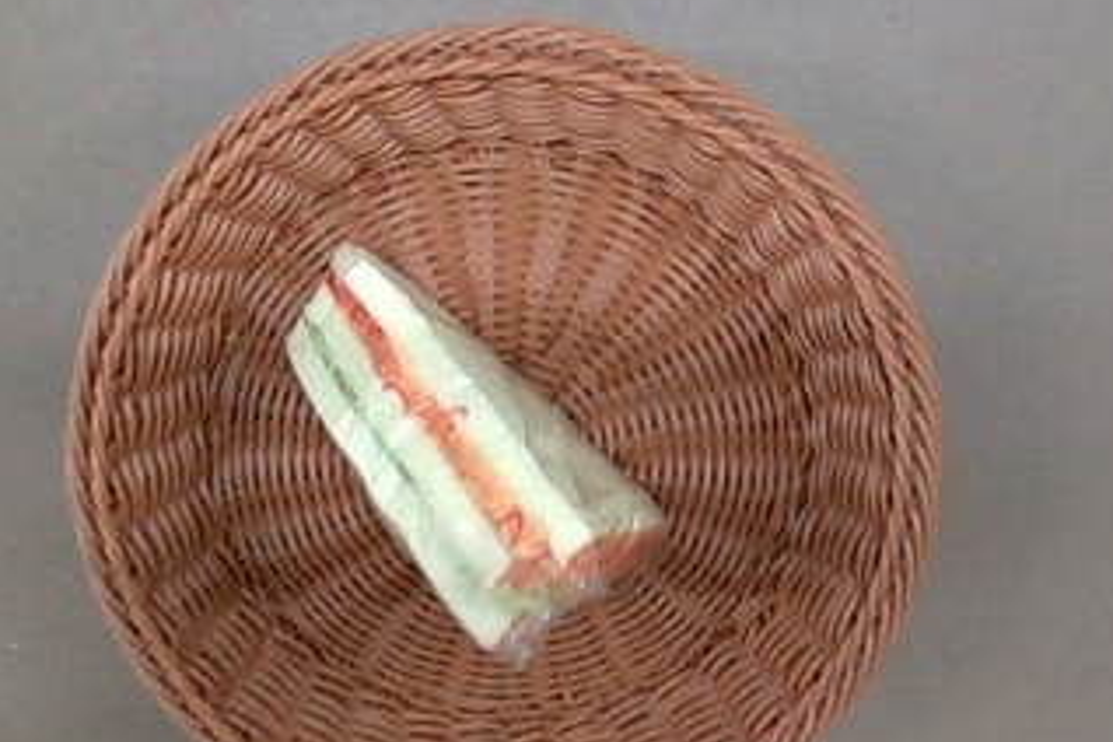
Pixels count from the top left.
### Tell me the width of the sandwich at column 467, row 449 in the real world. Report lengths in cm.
5.9

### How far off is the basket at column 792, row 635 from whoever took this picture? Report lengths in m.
0.492

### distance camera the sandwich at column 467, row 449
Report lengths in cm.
40.8

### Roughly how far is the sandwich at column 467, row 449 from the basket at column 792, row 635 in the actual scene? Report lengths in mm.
156

